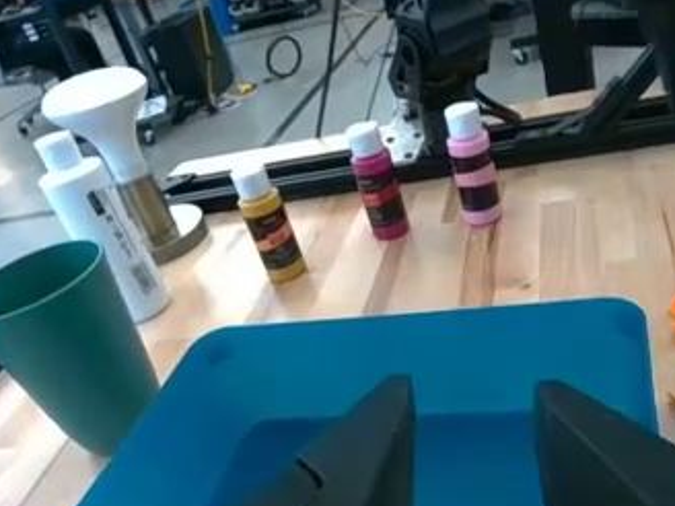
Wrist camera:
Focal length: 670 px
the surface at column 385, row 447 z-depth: 0.08 metres
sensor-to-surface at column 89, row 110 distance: 0.60 metres
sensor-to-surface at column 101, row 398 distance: 0.41 metres
